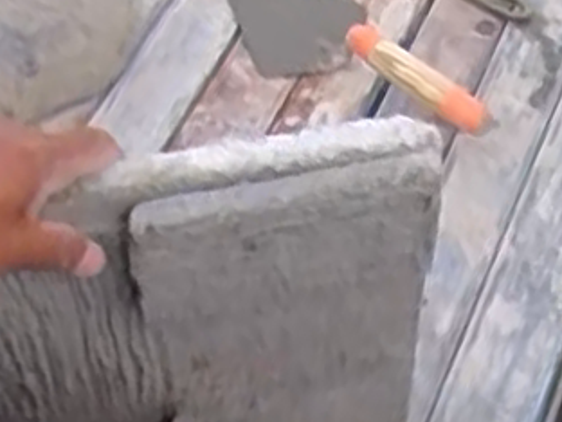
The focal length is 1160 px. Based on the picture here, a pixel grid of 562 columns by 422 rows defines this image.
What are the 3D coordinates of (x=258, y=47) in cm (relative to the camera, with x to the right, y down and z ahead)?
(-2.2, -16.5, 118.6)

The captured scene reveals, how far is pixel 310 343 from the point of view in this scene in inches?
31.71

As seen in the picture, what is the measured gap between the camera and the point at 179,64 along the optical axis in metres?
1.178

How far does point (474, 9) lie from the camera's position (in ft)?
3.898

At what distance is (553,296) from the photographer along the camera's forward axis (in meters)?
1.002

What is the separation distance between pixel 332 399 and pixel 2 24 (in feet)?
1.400

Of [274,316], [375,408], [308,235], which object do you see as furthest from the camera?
[375,408]

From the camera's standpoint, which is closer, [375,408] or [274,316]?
[274,316]

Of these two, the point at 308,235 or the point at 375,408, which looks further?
the point at 375,408

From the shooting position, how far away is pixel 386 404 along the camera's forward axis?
0.871 meters

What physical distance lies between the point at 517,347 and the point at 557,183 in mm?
182

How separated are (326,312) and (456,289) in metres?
0.261

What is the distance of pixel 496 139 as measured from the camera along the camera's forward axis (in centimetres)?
110.6

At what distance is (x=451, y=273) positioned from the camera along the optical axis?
3.350 feet

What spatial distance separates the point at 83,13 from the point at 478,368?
18.04 inches

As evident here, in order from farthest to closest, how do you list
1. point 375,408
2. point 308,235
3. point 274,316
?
point 375,408
point 274,316
point 308,235

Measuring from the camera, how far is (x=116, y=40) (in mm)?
1076

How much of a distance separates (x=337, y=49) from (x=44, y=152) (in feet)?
1.965

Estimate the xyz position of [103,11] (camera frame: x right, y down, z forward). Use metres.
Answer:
(-0.155, -0.175, 1.043)

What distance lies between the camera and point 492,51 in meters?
1.156

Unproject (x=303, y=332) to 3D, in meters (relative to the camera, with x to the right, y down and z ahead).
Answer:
(0.016, 0.083, 0.790)

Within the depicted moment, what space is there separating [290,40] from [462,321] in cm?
35.8
